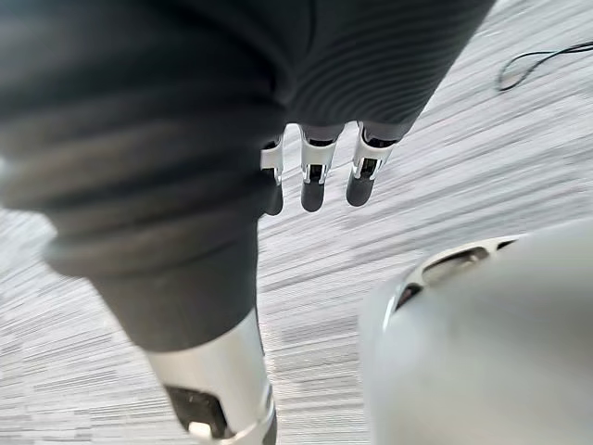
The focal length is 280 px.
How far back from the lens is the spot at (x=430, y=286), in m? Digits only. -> 0.216
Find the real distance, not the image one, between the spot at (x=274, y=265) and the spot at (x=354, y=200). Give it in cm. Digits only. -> 50.0
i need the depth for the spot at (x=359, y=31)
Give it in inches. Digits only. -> 2.4
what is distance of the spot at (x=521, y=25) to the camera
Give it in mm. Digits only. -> 498
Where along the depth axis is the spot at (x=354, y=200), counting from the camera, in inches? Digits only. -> 7.6
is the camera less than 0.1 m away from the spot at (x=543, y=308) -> No.
